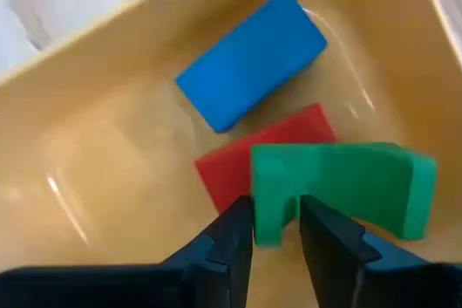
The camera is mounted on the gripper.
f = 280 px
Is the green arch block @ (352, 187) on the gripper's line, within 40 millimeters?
yes

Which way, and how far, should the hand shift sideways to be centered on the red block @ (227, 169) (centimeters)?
2.1 left

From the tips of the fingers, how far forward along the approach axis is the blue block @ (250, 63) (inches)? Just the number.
0.8

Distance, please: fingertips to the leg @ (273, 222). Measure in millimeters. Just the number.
8

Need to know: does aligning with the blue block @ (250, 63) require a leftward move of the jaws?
yes

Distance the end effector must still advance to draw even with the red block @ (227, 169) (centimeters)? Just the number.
1.9

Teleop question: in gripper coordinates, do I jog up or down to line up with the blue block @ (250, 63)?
up

